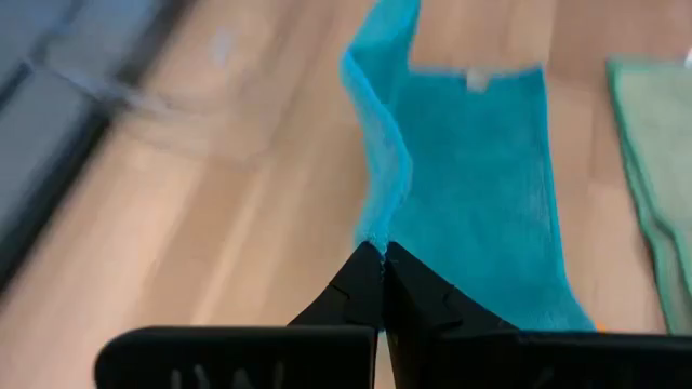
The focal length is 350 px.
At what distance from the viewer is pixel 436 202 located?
293 millimetres

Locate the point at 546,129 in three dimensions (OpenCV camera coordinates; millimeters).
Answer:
(181, -63, 318)

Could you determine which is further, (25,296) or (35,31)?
(35,31)

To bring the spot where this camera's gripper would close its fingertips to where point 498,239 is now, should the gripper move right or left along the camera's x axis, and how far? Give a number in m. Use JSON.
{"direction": "right", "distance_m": 0.111}

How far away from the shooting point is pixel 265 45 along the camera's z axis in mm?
356

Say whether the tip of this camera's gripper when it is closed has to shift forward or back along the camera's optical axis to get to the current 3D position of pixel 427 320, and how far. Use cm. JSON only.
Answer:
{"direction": "back", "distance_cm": 4.7}

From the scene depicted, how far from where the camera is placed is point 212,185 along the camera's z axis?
11.94 inches

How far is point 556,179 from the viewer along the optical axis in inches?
11.93

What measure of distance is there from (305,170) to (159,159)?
5.20 inches

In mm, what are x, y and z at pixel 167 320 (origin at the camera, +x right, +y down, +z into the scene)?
(-139, 93, 265)

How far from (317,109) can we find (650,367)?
1.038 ft

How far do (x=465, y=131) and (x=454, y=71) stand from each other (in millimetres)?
69

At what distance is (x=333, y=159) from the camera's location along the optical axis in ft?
1.021

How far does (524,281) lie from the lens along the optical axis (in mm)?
268

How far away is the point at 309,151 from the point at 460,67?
173 mm

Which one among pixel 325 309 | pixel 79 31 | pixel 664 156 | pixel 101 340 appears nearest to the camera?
pixel 325 309

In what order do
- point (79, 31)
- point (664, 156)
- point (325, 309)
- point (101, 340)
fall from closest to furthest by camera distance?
point (325, 309) < point (101, 340) < point (664, 156) < point (79, 31)

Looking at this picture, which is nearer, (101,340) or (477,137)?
(101,340)

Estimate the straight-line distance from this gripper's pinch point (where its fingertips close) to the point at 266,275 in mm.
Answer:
188

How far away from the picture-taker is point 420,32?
0.362 metres

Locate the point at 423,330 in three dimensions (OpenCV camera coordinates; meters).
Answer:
(0.014, 0.024, 0.064)

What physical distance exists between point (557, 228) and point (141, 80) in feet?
1.320

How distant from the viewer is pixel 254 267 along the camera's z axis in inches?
10.96

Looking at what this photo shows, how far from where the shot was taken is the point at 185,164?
31.0 cm

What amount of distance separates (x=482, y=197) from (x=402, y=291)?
0.797ft

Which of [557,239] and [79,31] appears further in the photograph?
[79,31]

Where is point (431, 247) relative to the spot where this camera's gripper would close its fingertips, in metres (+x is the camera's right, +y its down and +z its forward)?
(0.055, 0.021, 0.168)
